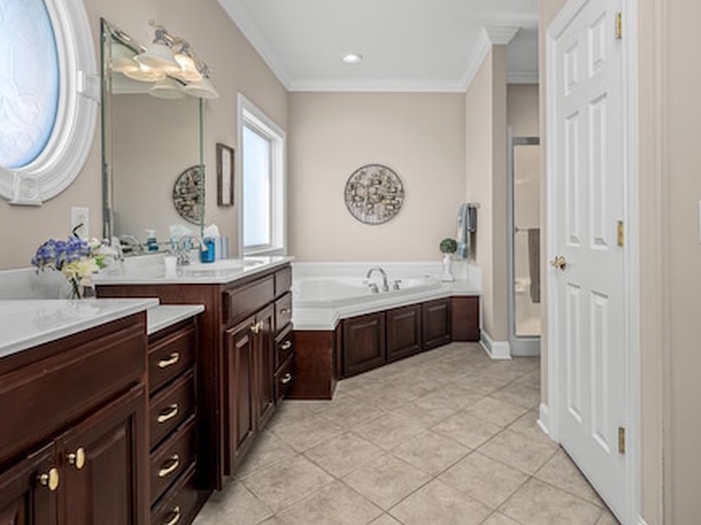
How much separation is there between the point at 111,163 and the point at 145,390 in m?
1.10

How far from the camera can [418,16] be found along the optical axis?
3283mm

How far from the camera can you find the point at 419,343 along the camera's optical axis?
4.01 metres

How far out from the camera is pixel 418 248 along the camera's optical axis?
4839 millimetres

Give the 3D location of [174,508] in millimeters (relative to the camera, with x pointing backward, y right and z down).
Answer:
(-1703, -580, 833)

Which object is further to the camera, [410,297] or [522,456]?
[410,297]

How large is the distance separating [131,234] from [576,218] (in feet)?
6.46

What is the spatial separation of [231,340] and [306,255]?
10.1ft

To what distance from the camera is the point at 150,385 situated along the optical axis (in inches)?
60.7

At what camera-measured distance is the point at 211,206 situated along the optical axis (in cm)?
305

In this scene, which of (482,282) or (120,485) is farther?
(482,282)

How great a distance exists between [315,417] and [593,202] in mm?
1956

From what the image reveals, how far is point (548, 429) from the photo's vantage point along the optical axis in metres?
2.29

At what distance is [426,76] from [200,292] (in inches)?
145

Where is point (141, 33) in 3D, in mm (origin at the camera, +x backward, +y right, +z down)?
(-2195, -954, -1074)

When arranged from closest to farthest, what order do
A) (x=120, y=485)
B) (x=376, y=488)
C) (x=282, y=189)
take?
(x=120, y=485), (x=376, y=488), (x=282, y=189)

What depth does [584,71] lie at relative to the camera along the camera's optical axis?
1.73 metres

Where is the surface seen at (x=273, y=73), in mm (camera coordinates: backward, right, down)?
(-4281, -699, -1788)

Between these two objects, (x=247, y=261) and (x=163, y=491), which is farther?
(x=247, y=261)

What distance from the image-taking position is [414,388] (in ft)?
10.3

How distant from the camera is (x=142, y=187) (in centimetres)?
222

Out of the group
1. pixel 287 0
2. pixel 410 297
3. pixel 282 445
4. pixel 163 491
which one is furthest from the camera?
pixel 410 297

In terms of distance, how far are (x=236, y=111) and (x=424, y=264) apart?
2449mm
